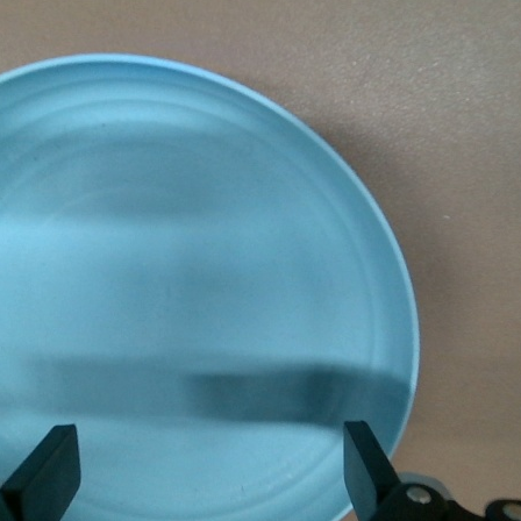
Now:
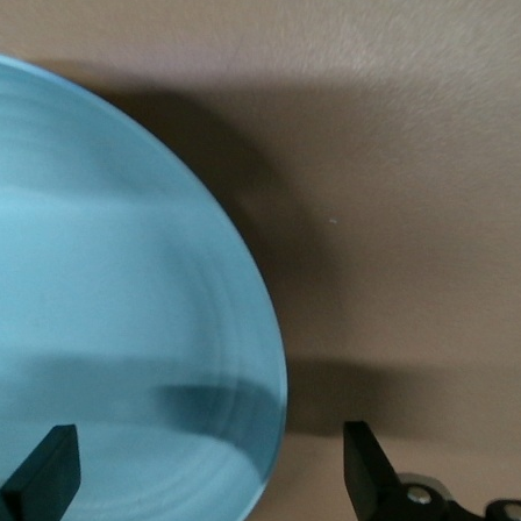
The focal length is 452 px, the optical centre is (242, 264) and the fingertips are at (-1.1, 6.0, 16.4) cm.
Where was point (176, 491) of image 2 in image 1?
[281, 477]
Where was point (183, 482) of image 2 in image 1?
[288, 468]
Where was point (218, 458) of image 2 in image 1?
[325, 444]
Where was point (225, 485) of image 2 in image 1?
[330, 472]
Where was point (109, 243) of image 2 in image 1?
[236, 249]
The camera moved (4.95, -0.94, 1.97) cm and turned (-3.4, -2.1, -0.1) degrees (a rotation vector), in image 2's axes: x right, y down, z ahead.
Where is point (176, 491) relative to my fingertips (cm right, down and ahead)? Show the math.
Match in image 1: (281, 477)
Lens distortion: small
Corrected for the turn = (281, 477) rotated by (3.4, 2.1, 0.1) degrees = (296, 446)
Shift in x = 296 - 176 = 120 px
Pixels from centre = 296 - 242 = 54 px
Depth = (focal length * move right - pixels from centre * move ahead) / shift = (452 * 4.95 - 54 * 1.97) / 120 = (2237.4 - 106.38) / 120 = 2131.02 / 120 = 17.8 cm
Right of the camera = (x - centre x) * depth / focal length = (176 - 242) * 17.8 / 452 = -2.6 cm
Down from the camera = (y - centre y) * depth / focal length = (491 - 264) * 17.8 / 452 = 8.9 cm
Offset = (right, down, depth) - fingertips = (-2.6, 8.9, 17.8) - (-1.1, 6.0, 16.4) = (-1.5, 2.9, 1.4) cm
Would closing now pinch that exact spot? no
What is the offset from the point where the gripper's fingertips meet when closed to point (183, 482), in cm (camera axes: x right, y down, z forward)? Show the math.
Match in image 1: (288, 468)
Lens distortion: small
Corrected for the turn = (288, 468) rotated by (3.4, 2.1, 0.1) degrees = (303, 437)
Shift in x = 303 - 183 = 120 px
Pixels from centre = 303 - 242 = 61 px
Depth = (focal length * move right - pixels from centre * move ahead) / shift = (452 * 4.95 - 61 * 1.97) / 120 = (2237.4 - 120.17) / 120 = 2117.23 / 120 = 17.6 cm
Right of the camera = (x - centre x) * depth / focal length = (183 - 242) * 17.6 / 452 = -2.3 cm
Down from the camera = (y - centre y) * depth / focal length = (482 - 264) * 17.6 / 452 = 8.5 cm
Offset = (right, down, depth) - fingertips = (-2.3, 8.5, 17.6) - (-1.1, 6.0, 16.4) = (-1.2, 2.5, 1.2) cm
Would closing now pinch that exact spot? no
